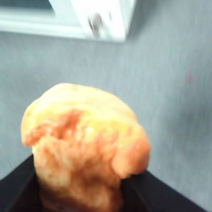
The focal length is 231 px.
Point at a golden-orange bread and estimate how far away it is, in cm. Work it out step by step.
Position in the image: (85, 136)
Edges: (32, 150), (149, 150)
Size in the image = 149 - 32 = 117 px
Actual size ≈ 4.3 cm
Depth = focal length × actual size / size in the image = 231 × 4.3 / 117 = 8.5 cm
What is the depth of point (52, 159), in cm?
8.1
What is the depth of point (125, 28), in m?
0.329
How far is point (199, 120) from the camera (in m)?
0.299
